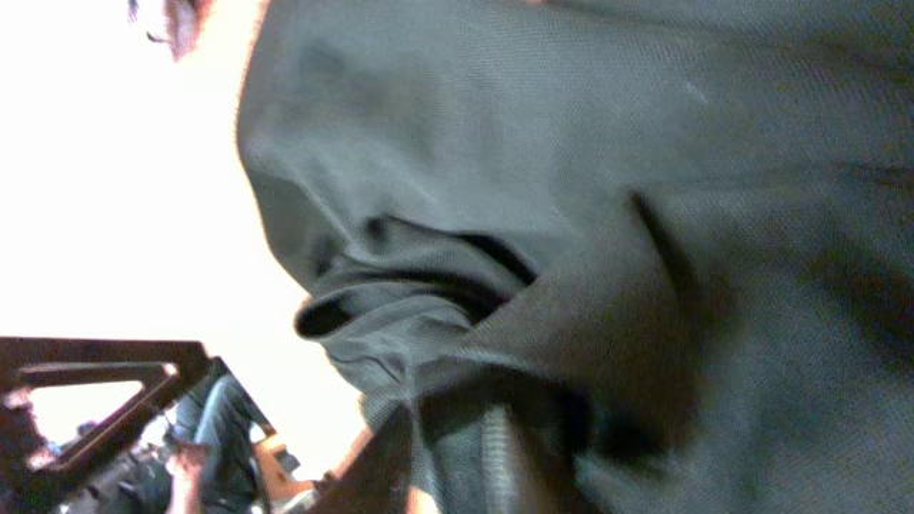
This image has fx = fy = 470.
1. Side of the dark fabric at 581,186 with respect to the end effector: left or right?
right
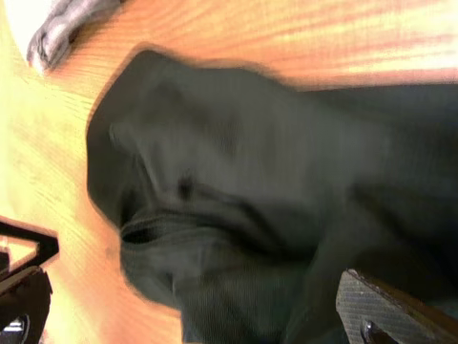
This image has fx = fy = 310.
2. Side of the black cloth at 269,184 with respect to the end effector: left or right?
right
